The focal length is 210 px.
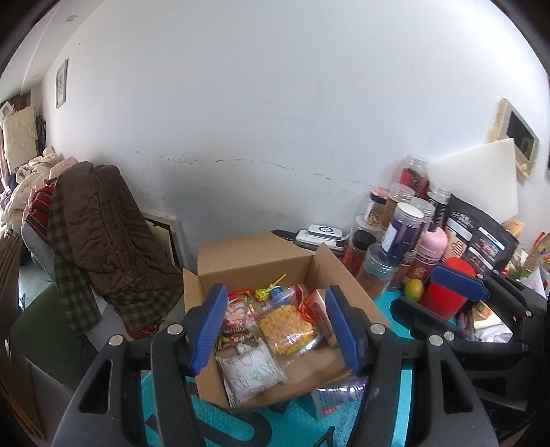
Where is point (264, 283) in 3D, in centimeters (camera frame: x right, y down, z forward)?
(-2.0, 10.3, 41.8)

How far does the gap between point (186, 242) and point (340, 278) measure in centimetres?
73.4

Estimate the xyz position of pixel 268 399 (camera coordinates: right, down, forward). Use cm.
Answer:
(-0.8, 25.5, 25.1)

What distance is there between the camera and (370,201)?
497mm

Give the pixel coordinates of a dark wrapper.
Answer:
[237, 335]

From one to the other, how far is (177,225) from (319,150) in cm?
64.9

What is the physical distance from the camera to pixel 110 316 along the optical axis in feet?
1.742

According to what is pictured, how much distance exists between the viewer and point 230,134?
1.857 ft

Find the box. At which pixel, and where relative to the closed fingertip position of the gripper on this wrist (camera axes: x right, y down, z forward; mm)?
(254,261), offset (-36, 20, 268)

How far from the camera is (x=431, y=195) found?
14.63 inches

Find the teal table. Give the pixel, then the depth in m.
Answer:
(385,303), 0.431 m

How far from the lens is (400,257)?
35.6 cm

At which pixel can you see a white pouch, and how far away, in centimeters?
(253, 377), 25.3 centimeters

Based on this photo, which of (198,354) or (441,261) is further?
(441,261)

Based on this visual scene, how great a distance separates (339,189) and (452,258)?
0.345 meters

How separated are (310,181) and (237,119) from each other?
276 mm

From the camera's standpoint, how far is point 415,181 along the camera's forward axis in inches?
16.27

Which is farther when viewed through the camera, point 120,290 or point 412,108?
point 120,290

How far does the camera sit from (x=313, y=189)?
22.66 inches

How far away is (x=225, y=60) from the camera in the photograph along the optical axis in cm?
44.0

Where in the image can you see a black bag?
(481,234)

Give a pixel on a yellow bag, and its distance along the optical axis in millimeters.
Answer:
(287,325), 320 millimeters

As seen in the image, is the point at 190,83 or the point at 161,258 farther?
the point at 161,258
